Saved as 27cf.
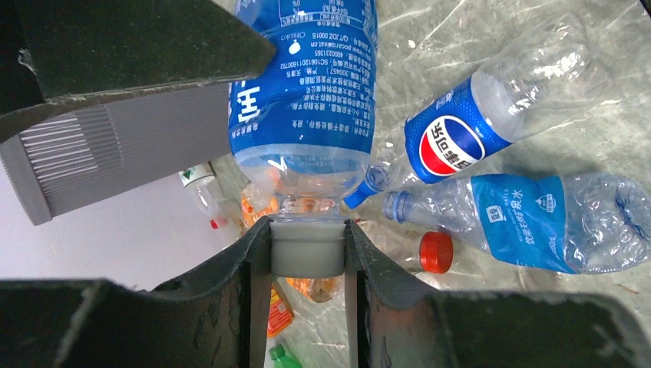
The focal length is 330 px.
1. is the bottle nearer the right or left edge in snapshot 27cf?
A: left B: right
B: right
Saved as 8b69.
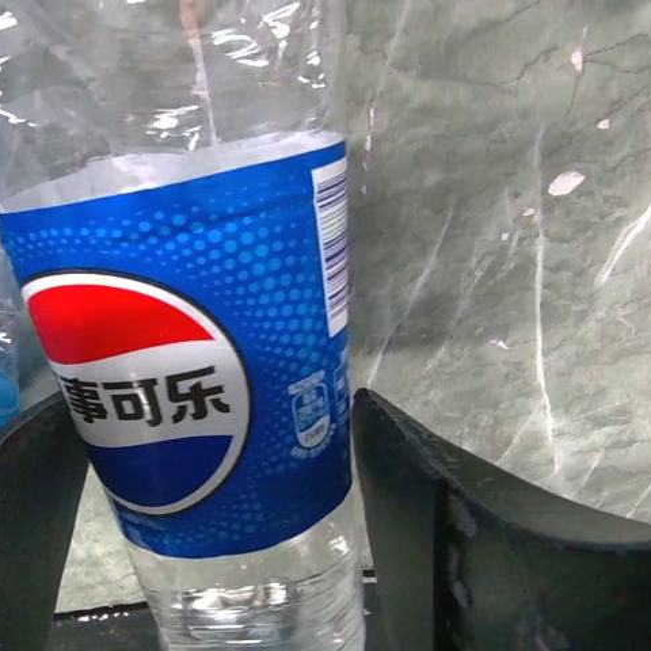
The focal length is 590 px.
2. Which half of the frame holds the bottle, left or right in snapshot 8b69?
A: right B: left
B: left
